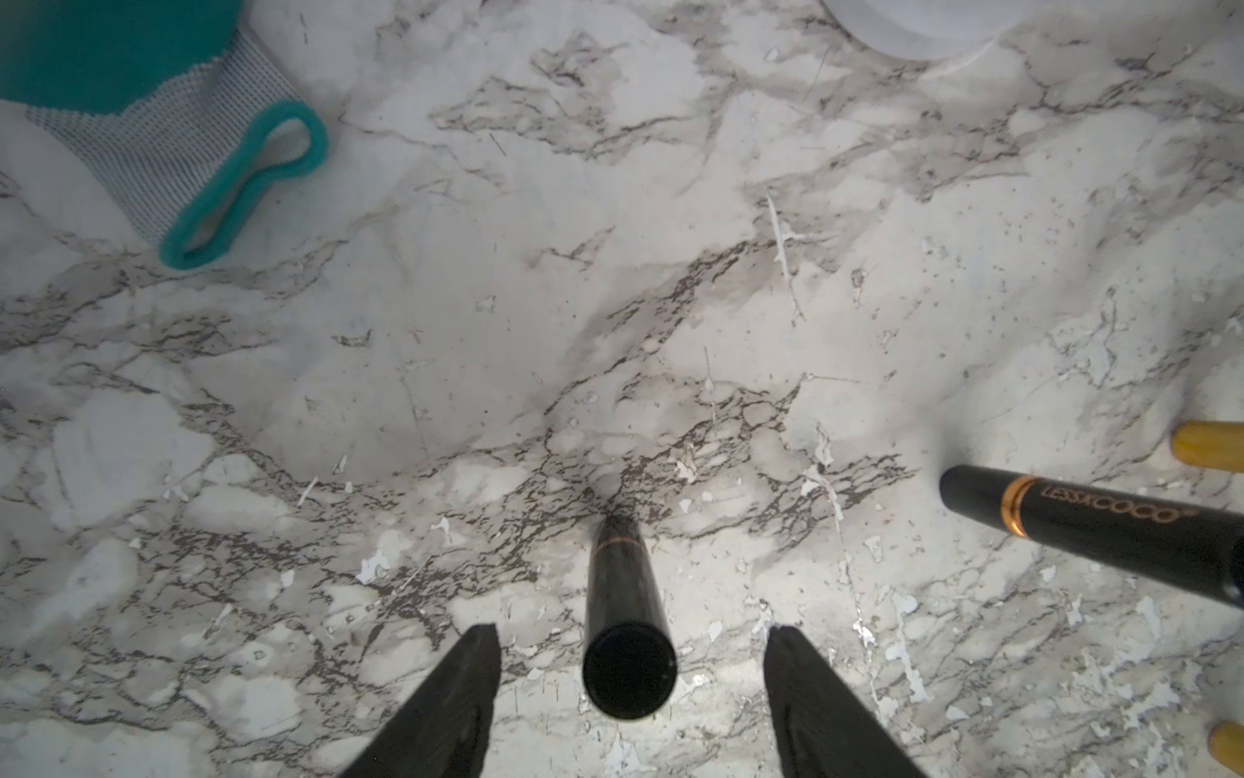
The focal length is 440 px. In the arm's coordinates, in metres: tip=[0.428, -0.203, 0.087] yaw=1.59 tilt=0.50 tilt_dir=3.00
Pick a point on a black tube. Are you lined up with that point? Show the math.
Black tube: at (628, 657)
Going straight down, the gripper lands at: (628, 643)
Offset right in the picture ~ 0.000 m
Offset up in the picture ~ -0.003 m
Picture right, in the arm's axes = (cos(yaw), sin(yaw)) = (cos(1.59), sin(1.59)) = (-0.019, 1.000)
Picture up, in the arm's axes = (-sin(yaw), cos(yaw)) = (-1.000, -0.019)
Move = offset right * picture right + offset up * picture up = 0.000 * (-0.019, 1.000) + (-0.003) * (-1.000, -0.019) = (0.003, 0.000) m
New position = tip + move = (0.428, -0.203) + (0.003, 0.000) = (0.431, -0.203) m
Distance to move = sqrt(0.003**2 + 0.000**2) = 0.003 m
Lined up (within 0.02 m)? 0.003 < 0.02, so yes
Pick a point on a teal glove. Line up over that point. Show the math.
Teal glove: at (153, 87)
Going straight down, the gripper lands at: (628, 643)
Offset right in the picture ~ -0.151 m
Offset up in the picture ~ 0.147 m
Picture right, in the arm's axes = (cos(yaw), sin(yaw)) = (cos(1.59), sin(1.59)) = (-0.019, 1.000)
Picture up, in the arm's axes = (-sin(yaw), cos(yaw)) = (-1.000, -0.019)
Move = offset right * picture right + offset up * picture up = -0.151 * (-0.019, 1.000) + 0.147 * (-1.000, -0.019) = (-0.144, -0.154) m
New position = tip + move = (0.428, -0.203) + (-0.144, -0.154) = (0.284, -0.357) m
Distance to move = sqrt((-0.144)**2 + (-0.154)**2) = 0.211 m
Lined up already (within 0.02 m)? 0.211 >= 0.02, so no
